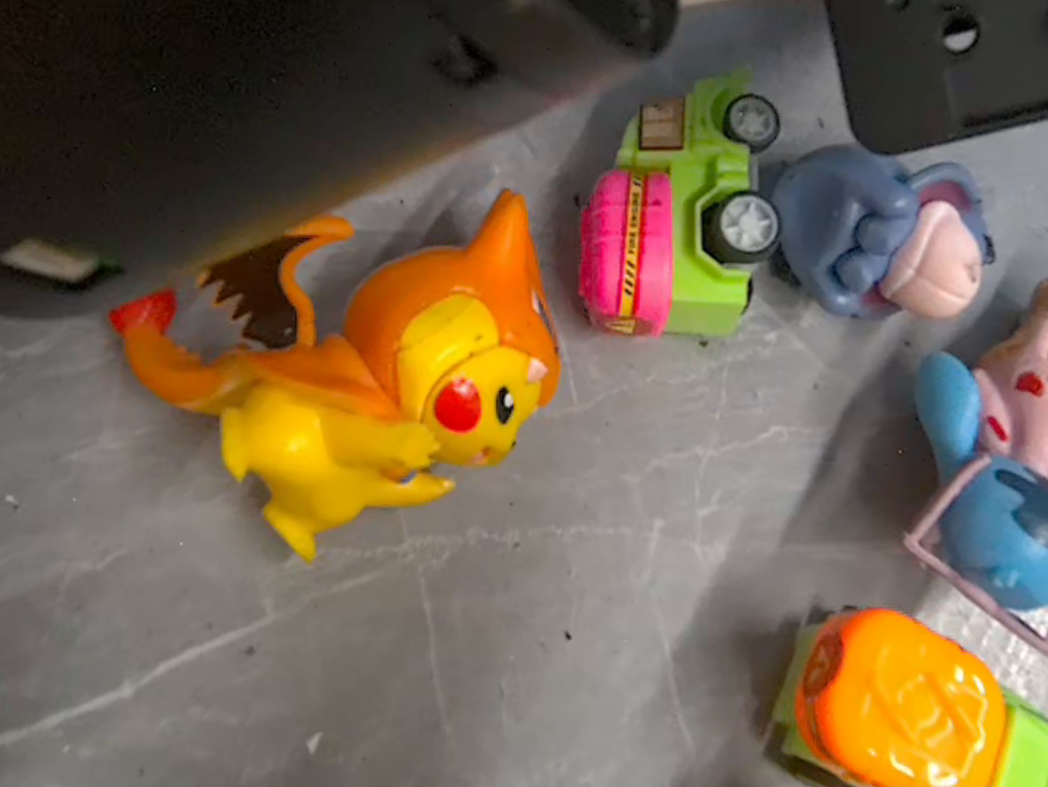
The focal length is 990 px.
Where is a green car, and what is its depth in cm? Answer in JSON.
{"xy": [683, 228], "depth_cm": 19.2}
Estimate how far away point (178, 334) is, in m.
0.197
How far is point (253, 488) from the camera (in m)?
0.190
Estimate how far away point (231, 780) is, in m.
0.173
